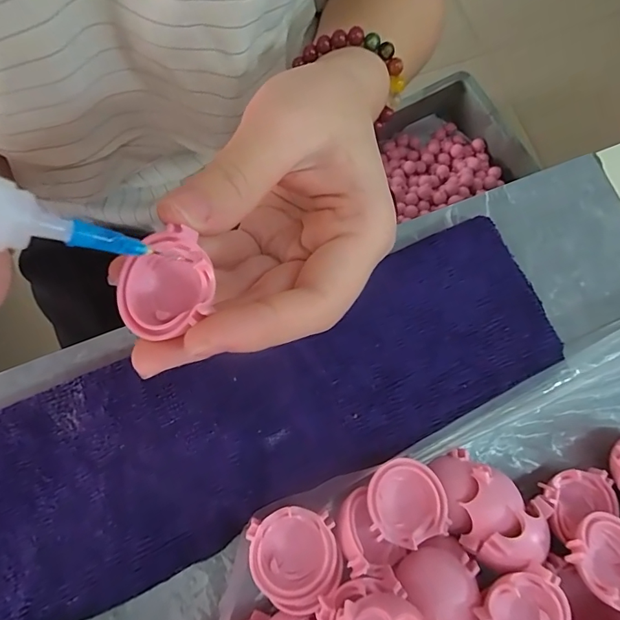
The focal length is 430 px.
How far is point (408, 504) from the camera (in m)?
0.155
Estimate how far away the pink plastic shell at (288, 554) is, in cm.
15.2
